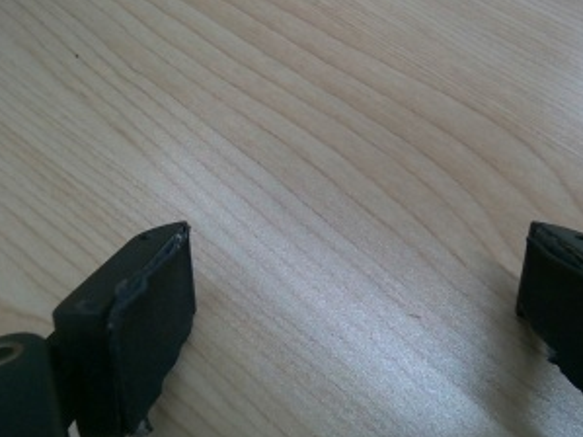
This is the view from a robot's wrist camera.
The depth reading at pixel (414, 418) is 89 mm.
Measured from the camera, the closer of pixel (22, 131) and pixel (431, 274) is pixel (431, 274).
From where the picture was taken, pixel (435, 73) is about 139 mm away.
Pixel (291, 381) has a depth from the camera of 95 mm.
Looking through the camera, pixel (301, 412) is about 92 mm away.
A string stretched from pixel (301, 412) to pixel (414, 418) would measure 24 mm.
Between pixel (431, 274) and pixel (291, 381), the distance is 43 mm.
